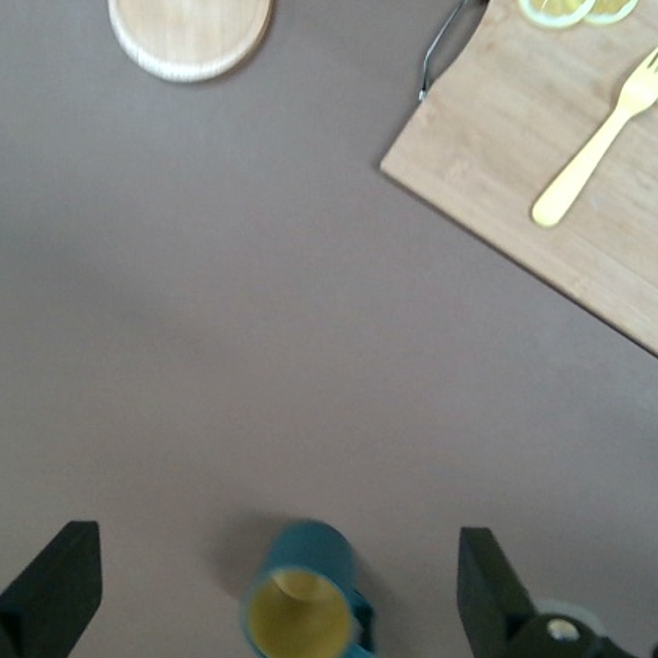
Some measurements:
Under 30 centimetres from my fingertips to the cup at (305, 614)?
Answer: No.
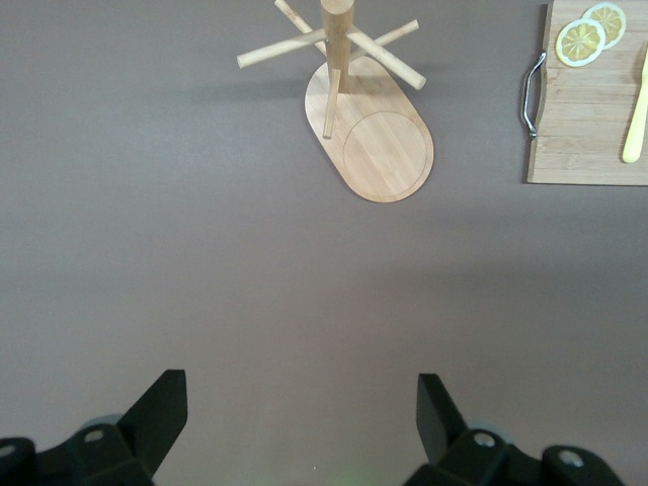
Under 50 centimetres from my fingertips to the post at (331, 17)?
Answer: Yes.
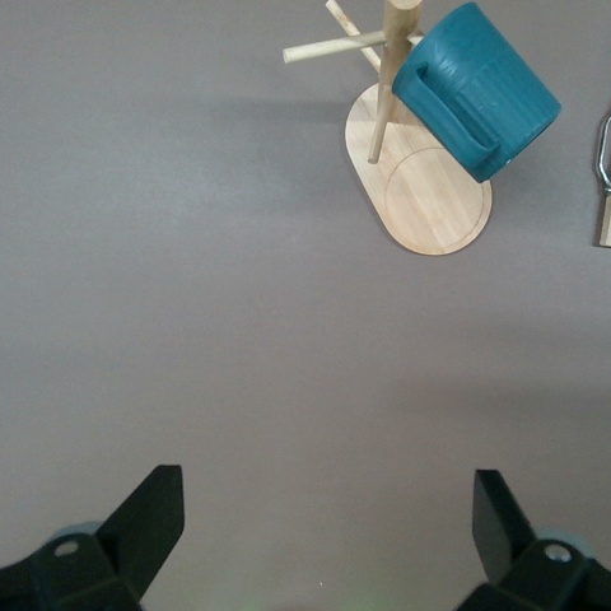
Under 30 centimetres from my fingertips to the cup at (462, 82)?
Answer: Yes.
